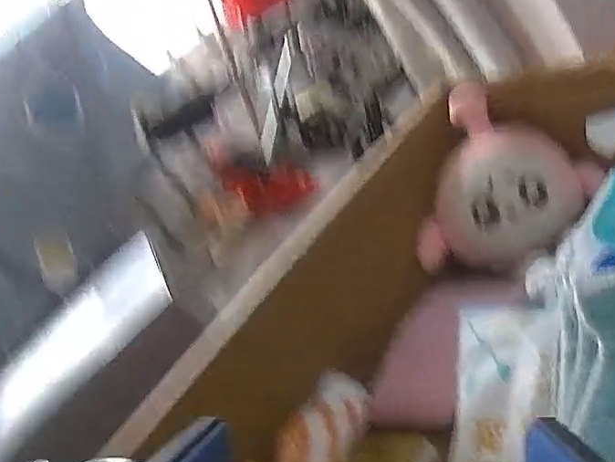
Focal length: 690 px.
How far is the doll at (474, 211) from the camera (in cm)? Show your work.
Physical span ~ 12.5 cm
Endpoints: (434, 270), (532, 129)
Span in the image = sqrt((532 - 434)**2 + (270 - 129)**2) = 172 px
Depth = focal length * physical span / span in the image = 690 * 12.5 / 172 = 50.1 cm
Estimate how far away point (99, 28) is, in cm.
232.0
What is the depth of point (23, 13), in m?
2.231
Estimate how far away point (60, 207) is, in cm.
229.1
